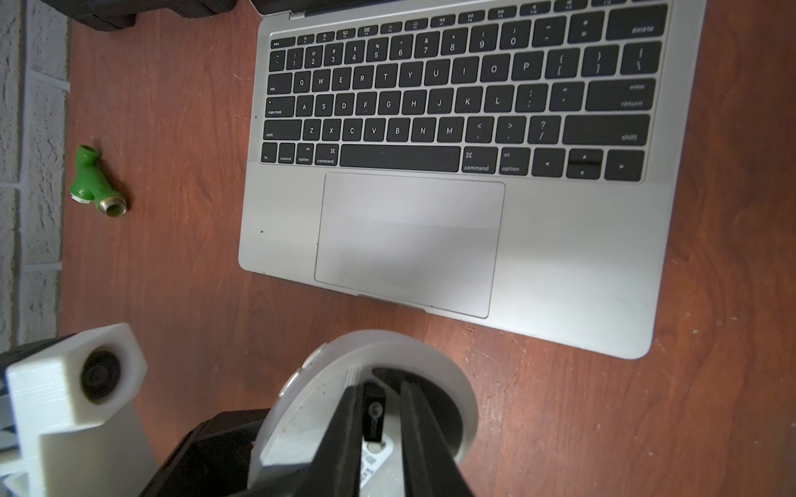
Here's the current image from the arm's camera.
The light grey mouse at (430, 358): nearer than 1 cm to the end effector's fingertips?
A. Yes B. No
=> B. No
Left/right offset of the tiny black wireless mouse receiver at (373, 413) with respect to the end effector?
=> 0.4 cm left.
